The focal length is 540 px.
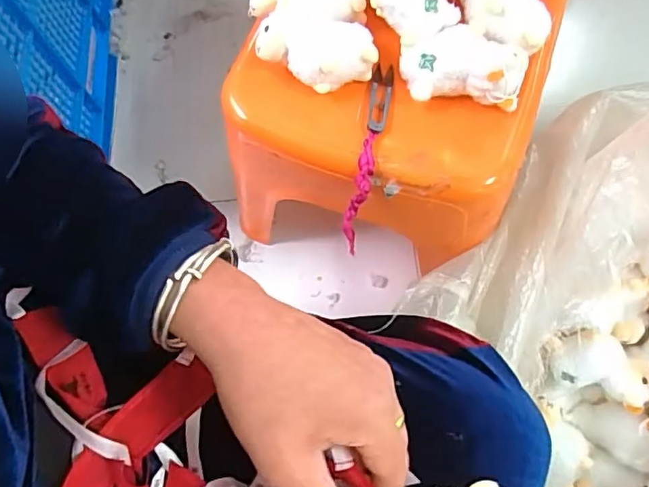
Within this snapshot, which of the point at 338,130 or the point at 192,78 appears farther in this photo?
the point at 192,78

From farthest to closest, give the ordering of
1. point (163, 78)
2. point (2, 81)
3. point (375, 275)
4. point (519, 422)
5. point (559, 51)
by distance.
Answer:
point (559, 51), point (163, 78), point (375, 275), point (519, 422), point (2, 81)

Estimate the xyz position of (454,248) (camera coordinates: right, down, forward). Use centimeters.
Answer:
(14.9, 0.4, 61.5)

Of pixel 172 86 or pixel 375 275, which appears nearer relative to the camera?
pixel 375 275

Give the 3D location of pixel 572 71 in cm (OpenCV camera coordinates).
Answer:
(54.3, -37.8, 114.4)

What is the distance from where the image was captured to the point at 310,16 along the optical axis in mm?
534

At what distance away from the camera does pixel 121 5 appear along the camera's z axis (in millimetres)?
966

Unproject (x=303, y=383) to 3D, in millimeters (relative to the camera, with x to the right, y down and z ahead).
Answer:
(-10, 66, 263)

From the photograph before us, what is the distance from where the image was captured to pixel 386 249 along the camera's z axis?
81.8cm

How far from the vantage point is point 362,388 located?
10.71 inches

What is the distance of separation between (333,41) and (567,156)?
0.995ft

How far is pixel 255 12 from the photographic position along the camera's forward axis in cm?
55.0

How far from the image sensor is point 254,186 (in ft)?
2.235

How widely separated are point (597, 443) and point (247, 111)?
58.6 centimetres

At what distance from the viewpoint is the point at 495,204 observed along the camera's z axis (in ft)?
1.787

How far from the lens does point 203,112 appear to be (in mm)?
967

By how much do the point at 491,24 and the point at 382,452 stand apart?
1.457ft

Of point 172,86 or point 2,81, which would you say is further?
point 172,86

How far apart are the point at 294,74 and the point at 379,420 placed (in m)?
0.381

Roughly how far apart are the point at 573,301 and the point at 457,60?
273 millimetres

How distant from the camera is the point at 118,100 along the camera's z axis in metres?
0.954

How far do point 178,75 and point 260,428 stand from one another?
83.9 cm

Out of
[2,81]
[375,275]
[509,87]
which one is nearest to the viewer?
[2,81]
